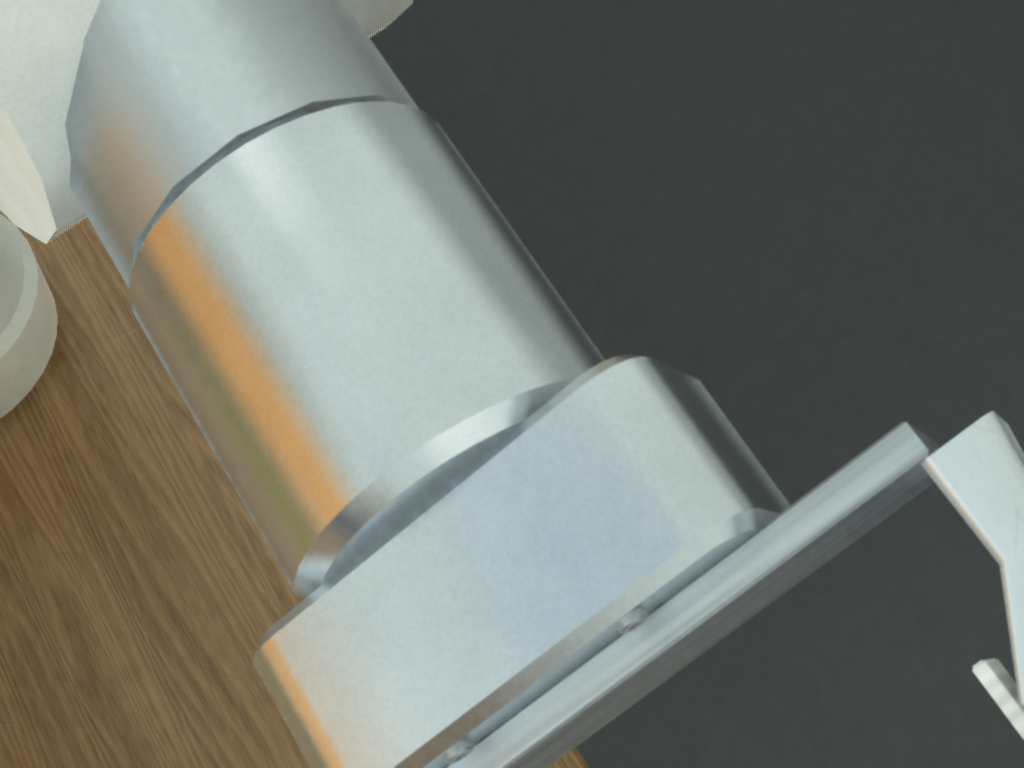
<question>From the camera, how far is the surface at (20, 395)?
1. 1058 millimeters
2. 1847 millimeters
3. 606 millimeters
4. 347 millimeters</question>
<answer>3.</answer>
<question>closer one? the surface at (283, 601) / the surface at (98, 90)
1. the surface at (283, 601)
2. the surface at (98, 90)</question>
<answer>2.</answer>
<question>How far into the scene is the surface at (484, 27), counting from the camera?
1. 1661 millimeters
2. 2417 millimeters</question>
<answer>1.</answer>
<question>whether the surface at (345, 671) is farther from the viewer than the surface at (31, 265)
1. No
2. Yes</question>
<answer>1.</answer>
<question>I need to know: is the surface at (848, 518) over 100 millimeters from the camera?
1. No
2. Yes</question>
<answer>2.</answer>
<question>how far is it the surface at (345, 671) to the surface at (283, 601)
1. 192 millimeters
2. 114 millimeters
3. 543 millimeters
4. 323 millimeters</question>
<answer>4.</answer>
